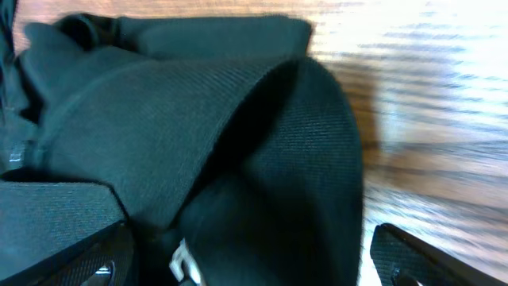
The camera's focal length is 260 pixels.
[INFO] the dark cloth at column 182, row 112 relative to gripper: left: 0.022 meters, up: 0.045 meters and forward: 0.008 meters
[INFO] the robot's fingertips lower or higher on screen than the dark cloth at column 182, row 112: lower
